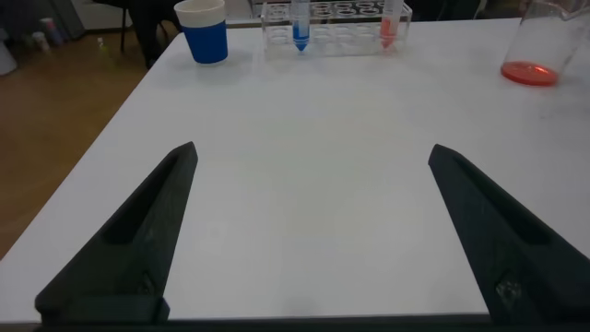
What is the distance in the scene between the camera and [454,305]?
0.679 ft

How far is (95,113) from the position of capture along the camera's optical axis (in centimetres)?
175.2

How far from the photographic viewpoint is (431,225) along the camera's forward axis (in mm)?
257

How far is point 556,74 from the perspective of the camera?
399 millimetres

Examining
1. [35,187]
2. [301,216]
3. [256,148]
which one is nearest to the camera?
[301,216]

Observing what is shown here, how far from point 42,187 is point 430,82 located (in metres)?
1.598

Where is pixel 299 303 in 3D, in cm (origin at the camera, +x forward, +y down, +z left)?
(21.3, 9.9, -0.6)

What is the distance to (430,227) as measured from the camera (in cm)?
25.5

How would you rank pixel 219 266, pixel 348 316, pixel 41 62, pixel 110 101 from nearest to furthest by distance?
pixel 348 316, pixel 219 266, pixel 110 101, pixel 41 62

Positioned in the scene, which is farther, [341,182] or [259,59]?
[259,59]

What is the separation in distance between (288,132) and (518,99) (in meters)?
0.316

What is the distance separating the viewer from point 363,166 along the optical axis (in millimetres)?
313

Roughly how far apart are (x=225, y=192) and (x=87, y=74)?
2.435 metres

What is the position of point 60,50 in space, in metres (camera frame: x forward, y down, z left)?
(2.525, -0.983, 1.968)

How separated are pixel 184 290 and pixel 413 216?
19.9cm

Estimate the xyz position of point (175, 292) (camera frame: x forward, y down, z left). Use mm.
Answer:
(222, 96, 86)

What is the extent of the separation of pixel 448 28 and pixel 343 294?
23.51 inches

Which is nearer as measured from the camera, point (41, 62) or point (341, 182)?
point (341, 182)

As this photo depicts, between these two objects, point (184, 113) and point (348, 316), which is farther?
point (184, 113)

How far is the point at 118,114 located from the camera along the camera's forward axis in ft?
1.329

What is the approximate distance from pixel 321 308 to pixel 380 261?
2.36 inches

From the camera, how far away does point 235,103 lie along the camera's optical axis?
41.4 centimetres

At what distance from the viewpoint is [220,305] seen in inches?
8.41
